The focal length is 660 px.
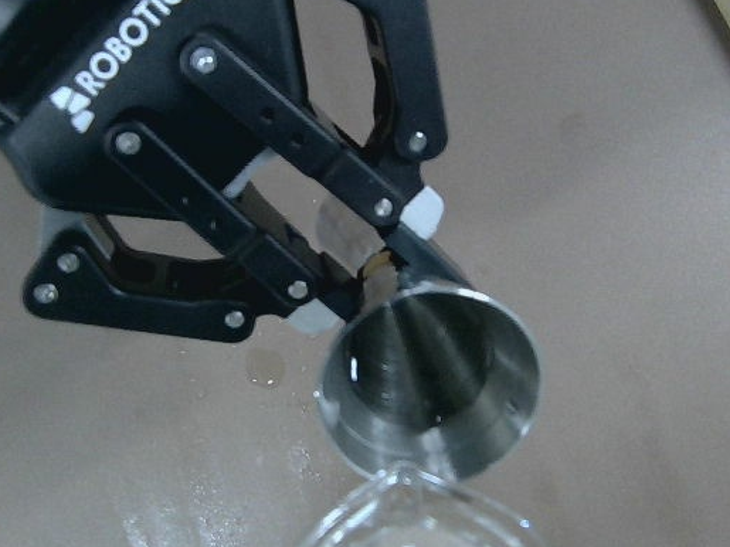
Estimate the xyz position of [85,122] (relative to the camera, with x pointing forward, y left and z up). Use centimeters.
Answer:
(13.6, 5.9, 3.2)

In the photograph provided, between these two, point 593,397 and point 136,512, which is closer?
point 593,397

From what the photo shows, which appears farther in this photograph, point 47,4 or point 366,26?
point 366,26

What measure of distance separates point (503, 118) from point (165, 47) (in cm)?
23.0

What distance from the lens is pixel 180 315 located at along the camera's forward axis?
0.524 ft

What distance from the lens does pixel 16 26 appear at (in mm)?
115

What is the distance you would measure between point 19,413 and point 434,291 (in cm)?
32.8

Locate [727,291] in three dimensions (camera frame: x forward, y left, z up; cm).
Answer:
(33.2, -18.1, -0.9)

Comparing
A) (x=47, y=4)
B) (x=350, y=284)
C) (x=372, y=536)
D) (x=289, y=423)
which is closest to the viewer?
(x=47, y=4)

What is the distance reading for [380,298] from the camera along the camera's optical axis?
13.8 cm

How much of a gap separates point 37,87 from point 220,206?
44 mm

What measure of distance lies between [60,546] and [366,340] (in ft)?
1.050

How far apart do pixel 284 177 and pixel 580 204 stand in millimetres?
152

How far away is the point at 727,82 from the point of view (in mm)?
321

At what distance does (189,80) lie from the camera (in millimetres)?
135

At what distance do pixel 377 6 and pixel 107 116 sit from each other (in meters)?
0.061

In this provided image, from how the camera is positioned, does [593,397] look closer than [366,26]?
No

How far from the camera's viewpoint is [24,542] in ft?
1.238

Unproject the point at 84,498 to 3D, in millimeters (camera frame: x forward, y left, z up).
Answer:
(372, 159, -127)

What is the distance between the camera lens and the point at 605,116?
1.072 ft

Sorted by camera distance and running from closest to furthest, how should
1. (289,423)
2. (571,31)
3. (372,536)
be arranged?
(372,536), (571,31), (289,423)

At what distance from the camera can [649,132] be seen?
1.070ft

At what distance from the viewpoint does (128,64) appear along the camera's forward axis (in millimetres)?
133
